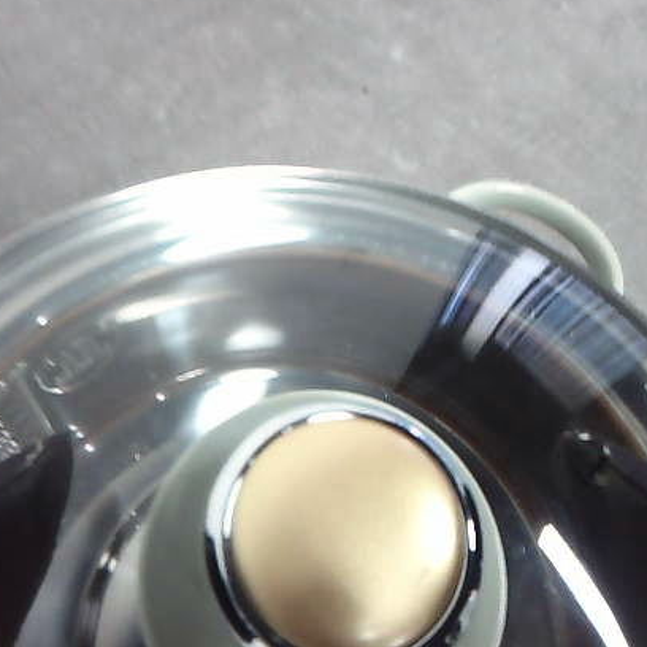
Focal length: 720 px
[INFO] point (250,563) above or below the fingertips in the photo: Below
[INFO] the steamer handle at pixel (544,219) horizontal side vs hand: Right
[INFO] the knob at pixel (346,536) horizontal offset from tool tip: 0.5 cm to the right
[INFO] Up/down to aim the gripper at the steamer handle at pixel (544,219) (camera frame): Up
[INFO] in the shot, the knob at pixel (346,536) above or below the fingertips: Below
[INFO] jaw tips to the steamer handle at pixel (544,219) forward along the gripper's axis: 13.3 cm
